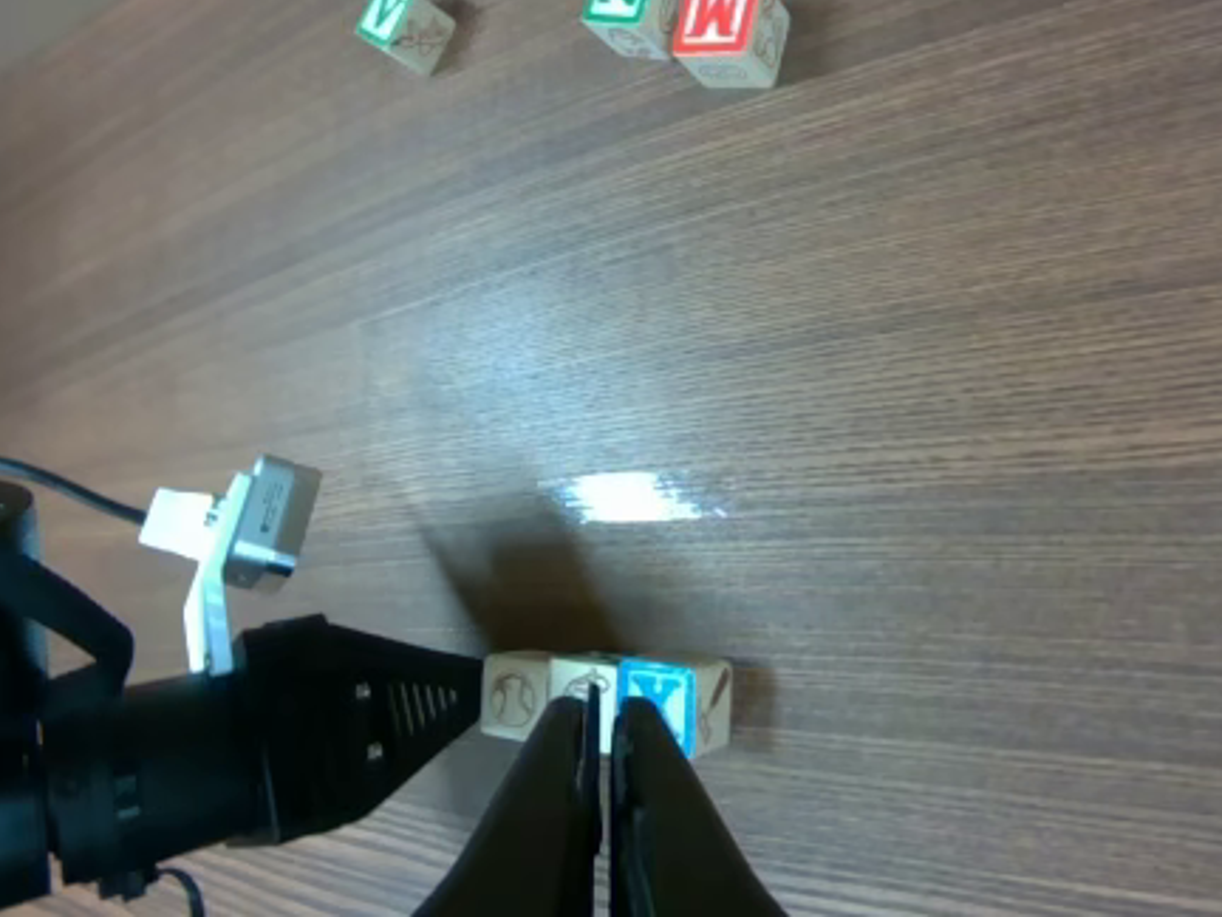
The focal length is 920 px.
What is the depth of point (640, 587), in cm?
34.9
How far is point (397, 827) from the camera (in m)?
0.397
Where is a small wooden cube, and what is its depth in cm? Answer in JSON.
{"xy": [405, 26], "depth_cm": 43.1}
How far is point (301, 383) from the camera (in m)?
0.472
